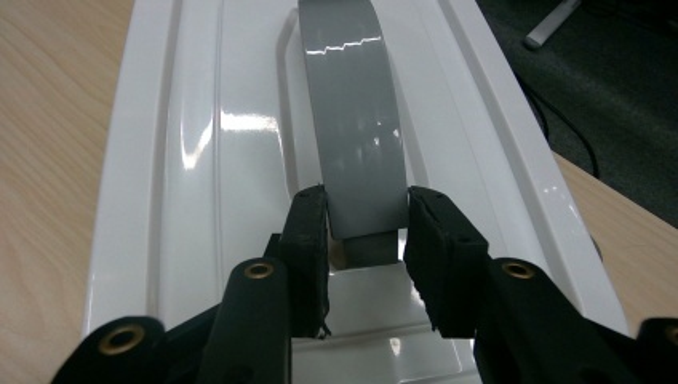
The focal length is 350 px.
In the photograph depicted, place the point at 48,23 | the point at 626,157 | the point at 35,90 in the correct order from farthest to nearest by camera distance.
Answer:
the point at 626,157, the point at 48,23, the point at 35,90

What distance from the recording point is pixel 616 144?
1.239 meters

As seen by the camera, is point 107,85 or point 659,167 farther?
point 659,167

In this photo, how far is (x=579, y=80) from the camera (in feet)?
4.476

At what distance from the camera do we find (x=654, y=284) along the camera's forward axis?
0.913ft

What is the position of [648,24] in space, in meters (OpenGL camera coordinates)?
(1.444, 0.777, -1.613)

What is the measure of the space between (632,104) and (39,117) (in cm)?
177.9

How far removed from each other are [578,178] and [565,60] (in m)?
1.405

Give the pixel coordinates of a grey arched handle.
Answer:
(352,120)

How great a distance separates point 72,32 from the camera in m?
0.308

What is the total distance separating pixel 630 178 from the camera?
1.180 m

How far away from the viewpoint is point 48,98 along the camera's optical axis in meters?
0.275

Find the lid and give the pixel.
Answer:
[208, 160]

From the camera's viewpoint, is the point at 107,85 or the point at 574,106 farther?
the point at 574,106

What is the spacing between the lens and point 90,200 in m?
0.243

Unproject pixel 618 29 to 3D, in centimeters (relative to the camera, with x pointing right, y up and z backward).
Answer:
(127.0, 73.6, -156.8)

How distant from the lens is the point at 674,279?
0.929 ft

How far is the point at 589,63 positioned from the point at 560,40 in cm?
15.0

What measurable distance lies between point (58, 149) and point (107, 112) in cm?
4.4
